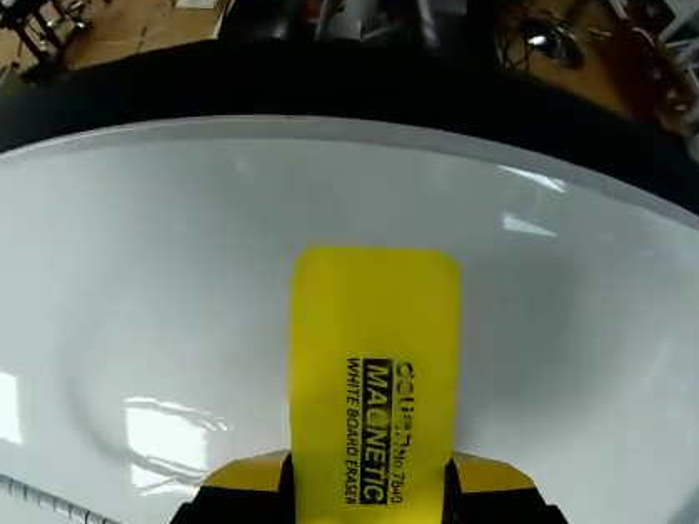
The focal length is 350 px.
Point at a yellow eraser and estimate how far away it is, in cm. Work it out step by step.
Location: (377, 312)
Opposite edges: (291, 413), (454, 413)
Apparent size = 454 - 291 = 163 px
Physical size ≈ 4.4 cm
Depth = focal length · physical size / apparent size = 350 · 4.4 / 163 = 9.4 cm
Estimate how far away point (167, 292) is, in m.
0.156
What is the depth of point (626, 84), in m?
1.219
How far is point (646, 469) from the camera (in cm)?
17.3
